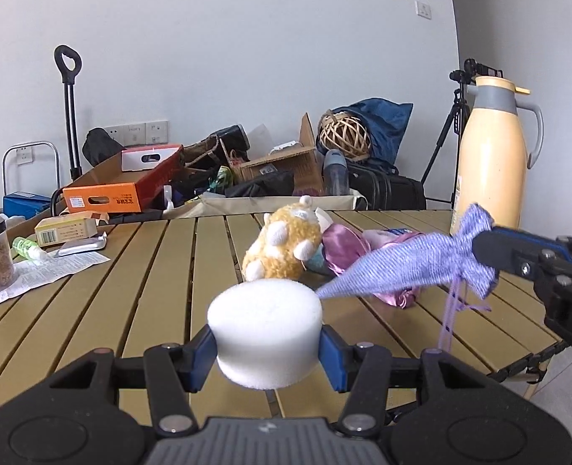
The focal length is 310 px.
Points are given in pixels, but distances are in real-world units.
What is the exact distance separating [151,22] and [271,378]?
52.19 inches

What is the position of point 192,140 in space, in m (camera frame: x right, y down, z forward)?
(-0.352, -0.356, 1.129)

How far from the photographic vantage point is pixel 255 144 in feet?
3.52

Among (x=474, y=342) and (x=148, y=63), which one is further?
(x=148, y=63)

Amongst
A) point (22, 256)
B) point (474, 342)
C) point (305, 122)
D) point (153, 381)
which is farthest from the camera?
point (305, 122)

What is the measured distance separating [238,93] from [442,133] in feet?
2.74

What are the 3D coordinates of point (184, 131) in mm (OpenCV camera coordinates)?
(-380, -391, 1110)

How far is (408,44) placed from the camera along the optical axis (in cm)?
121.9

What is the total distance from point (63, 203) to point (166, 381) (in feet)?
2.71

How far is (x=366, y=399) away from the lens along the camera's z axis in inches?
2.64

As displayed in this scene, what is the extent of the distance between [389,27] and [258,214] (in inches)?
46.58

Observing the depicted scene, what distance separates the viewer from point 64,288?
0.33 m

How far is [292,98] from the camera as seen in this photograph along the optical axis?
117.1 cm

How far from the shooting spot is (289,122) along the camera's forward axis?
3.909 feet

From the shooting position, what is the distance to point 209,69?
106.8 cm

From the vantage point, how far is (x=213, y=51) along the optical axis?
3.447 feet

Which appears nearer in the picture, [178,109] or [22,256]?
[22,256]
